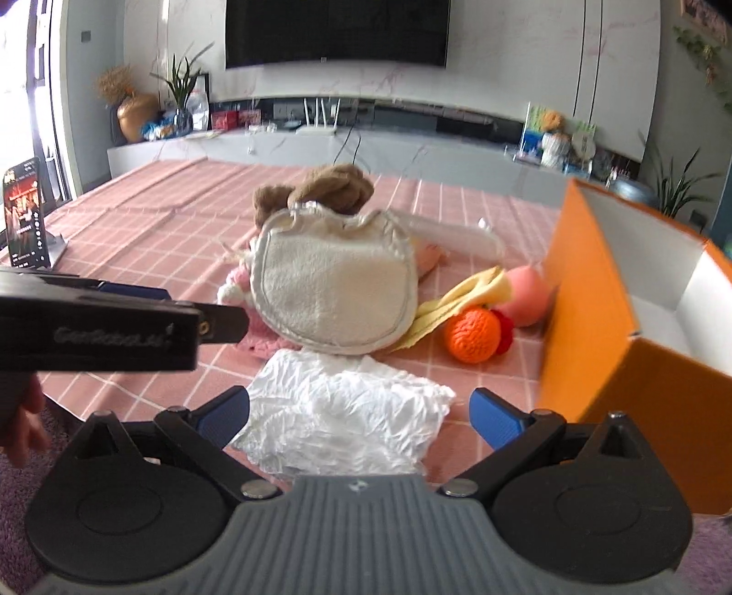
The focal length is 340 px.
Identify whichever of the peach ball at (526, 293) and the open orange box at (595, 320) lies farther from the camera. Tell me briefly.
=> The peach ball, by depth.
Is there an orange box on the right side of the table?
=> Yes, there is.
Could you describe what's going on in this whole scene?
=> A gripper reaches over a table with a pink and white lined cover, where cloths and colorful soft-looking things are piled together. An open box stands at one side, and another dark gripper arm pokes in from the left. Behind the table are a dark screen on the wall, a long low ledge and some potted plants.
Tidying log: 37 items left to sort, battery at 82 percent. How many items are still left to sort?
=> There are 37 items left to sort.
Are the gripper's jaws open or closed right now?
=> The gripper is open, with its two jaws spread wide apart.
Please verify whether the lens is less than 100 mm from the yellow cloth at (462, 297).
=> no
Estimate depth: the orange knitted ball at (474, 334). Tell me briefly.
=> Approximately 225 mm.
